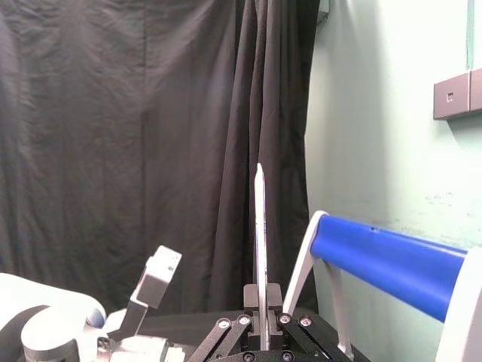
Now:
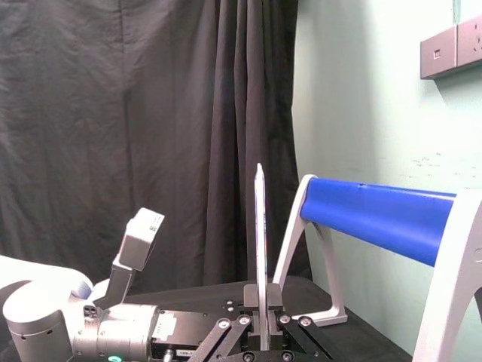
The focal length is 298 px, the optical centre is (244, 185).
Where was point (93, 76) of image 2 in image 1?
[114, 97]
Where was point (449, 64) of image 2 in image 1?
[462, 108]
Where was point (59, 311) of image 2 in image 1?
[74, 340]
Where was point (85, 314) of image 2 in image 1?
[98, 345]
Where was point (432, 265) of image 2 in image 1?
[442, 320]
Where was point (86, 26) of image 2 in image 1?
[112, 50]
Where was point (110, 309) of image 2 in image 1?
[122, 341]
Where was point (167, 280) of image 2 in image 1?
[172, 301]
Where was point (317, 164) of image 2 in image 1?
[328, 194]
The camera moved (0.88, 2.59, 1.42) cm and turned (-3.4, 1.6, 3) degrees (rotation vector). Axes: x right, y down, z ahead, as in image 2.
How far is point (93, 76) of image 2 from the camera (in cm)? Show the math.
Same point in image 1: (114, 97)
Lens distortion: small
With the camera's turn undone = (114, 97) rotated by (3.4, -1.6, -3) degrees = (96, 84)
Parallax in y = 84 - 76 = 8 px, too small to triangulate
Estimated depth ≈ 117.0 cm
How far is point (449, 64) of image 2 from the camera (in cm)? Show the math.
Same point in image 1: (462, 108)
Lens distortion: small
With the camera's turn undone = (462, 108) rotated by (3.4, -1.6, -3) degrees = (449, 79)
Parallax in y = 79 - 64 = 15 px
Pixels from centre = 79 - 185 = -106 px
Depth = (focal length * move down - pixels from centre * move ahead) / parallax = (298 * 2.59 - (-106) * 1.42) / 15 = (771.82 - (-150.52)) / 15 = 922.34 / 15 = 61.5 cm
